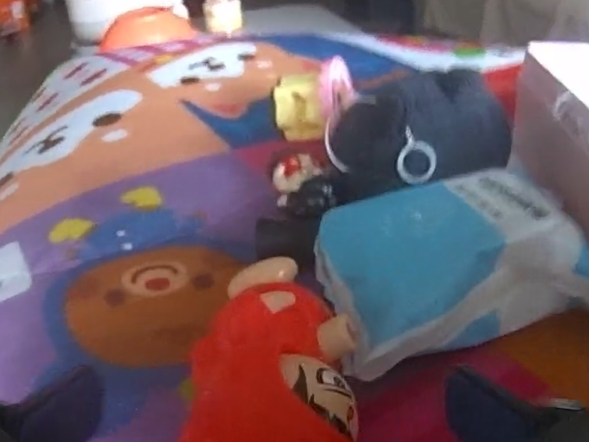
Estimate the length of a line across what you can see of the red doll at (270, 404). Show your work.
Real size: about 4.3 cm
Endpoints: (184, 425), (347, 386)
Size in pixels = sqrt((347 - 184)^2 + (425 - 386)^2) = 168 px
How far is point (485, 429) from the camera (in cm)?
11.7
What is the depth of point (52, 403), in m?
0.111
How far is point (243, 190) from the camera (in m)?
0.313
